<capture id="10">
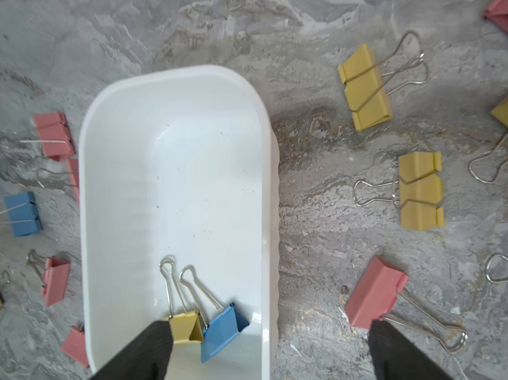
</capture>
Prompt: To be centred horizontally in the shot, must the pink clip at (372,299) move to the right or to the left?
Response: Left.

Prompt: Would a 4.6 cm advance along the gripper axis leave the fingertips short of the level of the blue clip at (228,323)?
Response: Yes.

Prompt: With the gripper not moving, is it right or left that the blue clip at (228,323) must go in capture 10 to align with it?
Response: Right.

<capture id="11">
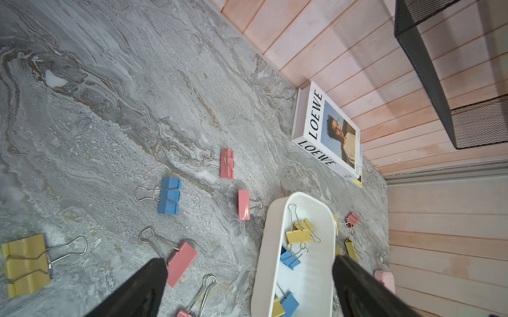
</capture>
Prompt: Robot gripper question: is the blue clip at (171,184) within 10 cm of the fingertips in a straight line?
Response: No.

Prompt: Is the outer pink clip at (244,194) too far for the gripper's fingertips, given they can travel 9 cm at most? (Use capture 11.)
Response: Yes.

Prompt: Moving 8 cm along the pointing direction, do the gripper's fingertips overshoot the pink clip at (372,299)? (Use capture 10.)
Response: Yes.

